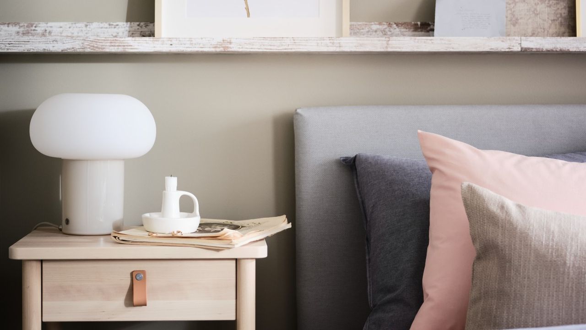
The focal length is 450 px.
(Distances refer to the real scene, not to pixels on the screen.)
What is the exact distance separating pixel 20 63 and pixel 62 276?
74cm

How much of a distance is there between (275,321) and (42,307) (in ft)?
2.21

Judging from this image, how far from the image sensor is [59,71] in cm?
140

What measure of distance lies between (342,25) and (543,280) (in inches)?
37.3

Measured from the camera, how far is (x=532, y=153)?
133 centimetres

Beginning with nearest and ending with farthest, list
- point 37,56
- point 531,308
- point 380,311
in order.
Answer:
1. point 531,308
2. point 380,311
3. point 37,56

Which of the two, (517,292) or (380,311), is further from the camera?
(380,311)

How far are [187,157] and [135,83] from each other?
282mm

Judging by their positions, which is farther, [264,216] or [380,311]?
[264,216]

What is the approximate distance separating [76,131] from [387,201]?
770mm

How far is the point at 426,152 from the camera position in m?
1.03

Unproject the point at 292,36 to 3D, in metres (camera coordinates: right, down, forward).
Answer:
(0.00, -0.40, 1.39)

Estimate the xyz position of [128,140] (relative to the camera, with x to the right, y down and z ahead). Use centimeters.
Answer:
(-41, -6, 113)

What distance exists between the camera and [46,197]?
1.41 meters

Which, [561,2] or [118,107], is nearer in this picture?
[118,107]

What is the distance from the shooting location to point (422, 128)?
1.33m

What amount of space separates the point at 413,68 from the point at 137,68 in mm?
872

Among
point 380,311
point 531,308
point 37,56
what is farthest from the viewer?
point 37,56

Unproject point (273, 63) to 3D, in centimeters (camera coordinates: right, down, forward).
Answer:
(-6, -32, 142)

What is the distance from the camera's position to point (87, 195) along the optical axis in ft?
3.77

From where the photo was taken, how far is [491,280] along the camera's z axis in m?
0.74

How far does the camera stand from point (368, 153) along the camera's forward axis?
132 centimetres

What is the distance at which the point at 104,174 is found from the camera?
116 centimetres
